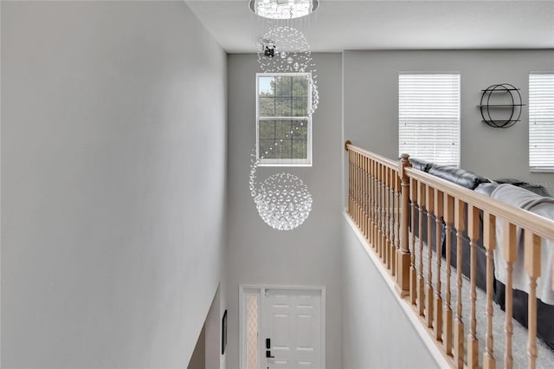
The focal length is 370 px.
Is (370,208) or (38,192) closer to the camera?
(38,192)

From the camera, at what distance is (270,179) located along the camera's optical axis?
220 inches

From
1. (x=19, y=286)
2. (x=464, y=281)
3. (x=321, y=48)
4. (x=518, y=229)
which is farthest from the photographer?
(x=321, y=48)

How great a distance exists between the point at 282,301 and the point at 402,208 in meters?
3.78

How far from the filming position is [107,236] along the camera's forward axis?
182 cm

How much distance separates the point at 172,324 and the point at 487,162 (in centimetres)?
467

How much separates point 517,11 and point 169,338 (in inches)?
171

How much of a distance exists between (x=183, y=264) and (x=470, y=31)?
4019 millimetres

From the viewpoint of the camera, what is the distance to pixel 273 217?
4.43 m

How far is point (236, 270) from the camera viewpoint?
575 cm

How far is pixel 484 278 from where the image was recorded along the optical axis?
2.47 metres

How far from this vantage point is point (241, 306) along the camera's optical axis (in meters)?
5.79

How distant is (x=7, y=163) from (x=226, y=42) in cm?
402

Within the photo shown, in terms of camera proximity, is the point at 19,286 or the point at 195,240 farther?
the point at 195,240

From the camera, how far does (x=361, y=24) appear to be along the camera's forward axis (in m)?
3.98

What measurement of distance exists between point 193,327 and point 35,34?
3051mm

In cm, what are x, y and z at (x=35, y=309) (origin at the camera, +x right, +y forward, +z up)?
(-84, 130, -44)

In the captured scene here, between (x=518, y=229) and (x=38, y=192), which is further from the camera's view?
(x=518, y=229)

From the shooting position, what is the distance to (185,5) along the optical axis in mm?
3311

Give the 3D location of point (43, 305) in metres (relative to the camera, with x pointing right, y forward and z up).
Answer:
(-0.84, 1.34, -0.44)

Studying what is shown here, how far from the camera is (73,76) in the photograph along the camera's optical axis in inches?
58.8

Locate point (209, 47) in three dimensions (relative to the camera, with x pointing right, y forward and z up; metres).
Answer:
(-0.78, 4.30, 1.59)

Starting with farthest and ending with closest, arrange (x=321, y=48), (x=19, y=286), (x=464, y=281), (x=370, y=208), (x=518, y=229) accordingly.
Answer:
(x=321, y=48), (x=370, y=208), (x=464, y=281), (x=518, y=229), (x=19, y=286)
